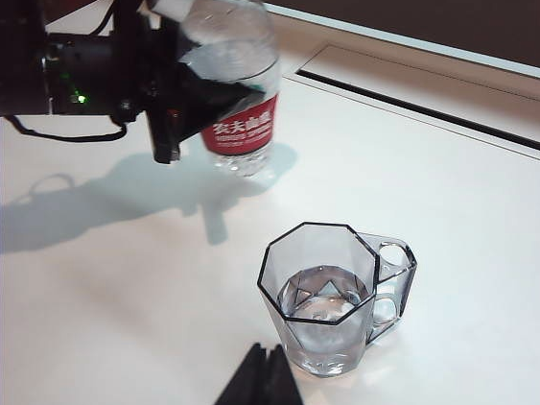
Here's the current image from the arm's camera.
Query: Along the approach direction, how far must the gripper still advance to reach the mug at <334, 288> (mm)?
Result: 207
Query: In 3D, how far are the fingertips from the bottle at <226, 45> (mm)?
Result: 263
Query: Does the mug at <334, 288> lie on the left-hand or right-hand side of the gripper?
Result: right
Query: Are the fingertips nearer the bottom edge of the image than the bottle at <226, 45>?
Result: yes
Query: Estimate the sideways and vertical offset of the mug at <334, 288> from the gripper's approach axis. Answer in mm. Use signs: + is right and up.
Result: [24, -175]
